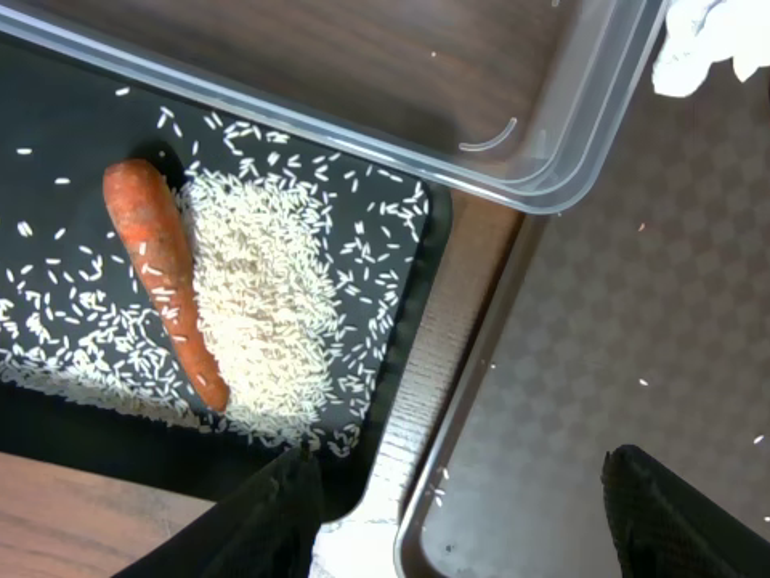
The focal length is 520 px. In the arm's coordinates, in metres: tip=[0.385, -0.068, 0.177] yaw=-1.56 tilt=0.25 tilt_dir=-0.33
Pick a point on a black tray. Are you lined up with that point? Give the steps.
Black tray: at (21, 423)
Where the gripper would land: (426, 279)
Offset right in the image ≈ -0.204 m
Offset up in the image ≈ -0.069 m
Image right, in the arm's axes = (cos(yaw), sin(yaw)) = (cos(-1.56), sin(-1.56)) = (0.011, -1.000)
Image up, in the arm's axes = (-sin(yaw), cos(yaw)) = (1.000, 0.011)
Move = offset right * image right + offset up * image up = -0.204 * (0.011, -1.000) + (-0.069) * (1.000, 0.011) = (-0.071, 0.203) m
Goal = tip + move = (0.385, -0.068) + (-0.071, 0.203) = (0.314, 0.135) m
Distance to move = sqrt((-0.071)^2 + 0.203^2) = 0.215 m
Lined up (within 0.02 m)? 0.215 >= 0.02, so no
